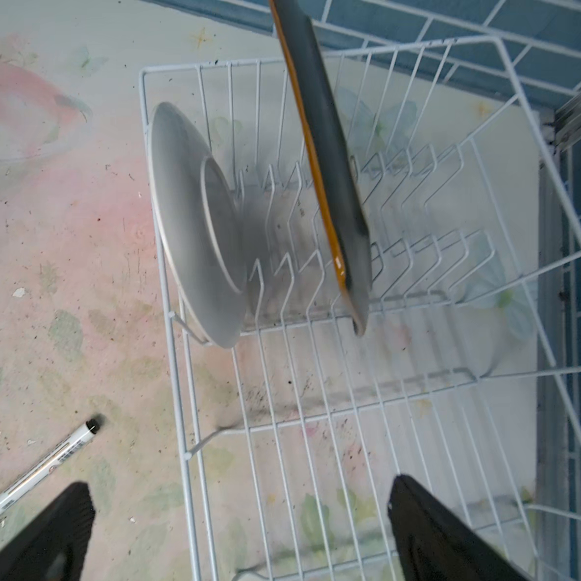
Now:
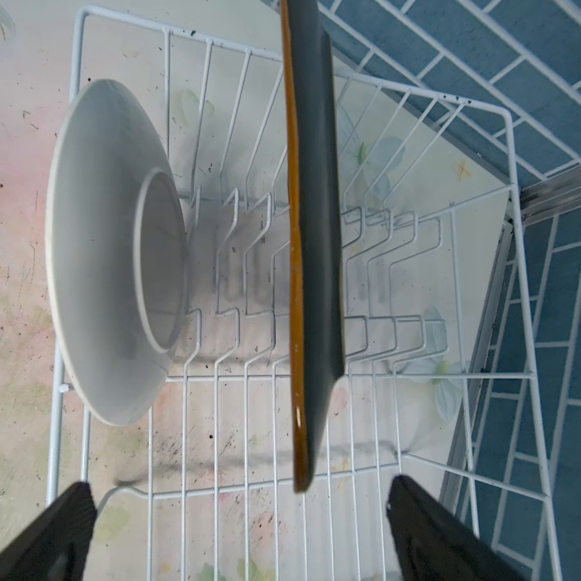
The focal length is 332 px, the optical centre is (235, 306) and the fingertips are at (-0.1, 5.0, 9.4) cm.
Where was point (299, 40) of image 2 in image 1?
[286, 22]
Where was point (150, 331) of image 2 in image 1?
[228, 275]
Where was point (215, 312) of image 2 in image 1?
[273, 273]
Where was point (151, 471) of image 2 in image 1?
[244, 415]
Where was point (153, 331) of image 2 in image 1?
[230, 275]
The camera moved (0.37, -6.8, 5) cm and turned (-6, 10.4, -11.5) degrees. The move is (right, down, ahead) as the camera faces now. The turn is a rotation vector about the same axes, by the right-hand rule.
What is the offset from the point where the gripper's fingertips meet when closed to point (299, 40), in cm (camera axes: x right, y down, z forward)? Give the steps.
In image 1: (286, 22)
Lens distortion: small, but non-square pixels can throw off triangulation
Depth by eye ≈ 10.8 cm
Right of the camera ≈ 2.1 cm
Down from the camera ≈ -8.1 cm
Offset = (right, down, depth) − fingertips = (2.1, -8.1, 10.8) − (-0.1, 5.0, 9.4) = (2.2, -13.1, 1.4) cm
Between the fingers? no
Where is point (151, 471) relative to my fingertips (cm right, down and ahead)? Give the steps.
In image 1: (244, 415)
Lens distortion: small
Corrected for the turn = (244, 415) rotated by (6, -10.4, 11.5) degrees = (166, 373)
Parallax in y = 373 − 471 = -98 px
Pixels from centre = 373 − 306 = 67 px
Depth = (focal length × move down − pixels from centre × move ahead) ÷ parallax = (332 × (-6.8) − 67 × 5) ÷ (-98) = (-2257.6 − 335) ÷ (-98) = -2592.6 ÷ (-98) = 26.5 cm
Right of the camera ≈ -6.8 cm
Down from the camera ≈ 12.3 cm
Offset = (right, down, depth) − fingertips = (-6.8, 12.3, 26.5) − (-0.1, 5.0, 9.4) = (-6.7, 7.3, 17.1) cm
Between the fingers? no
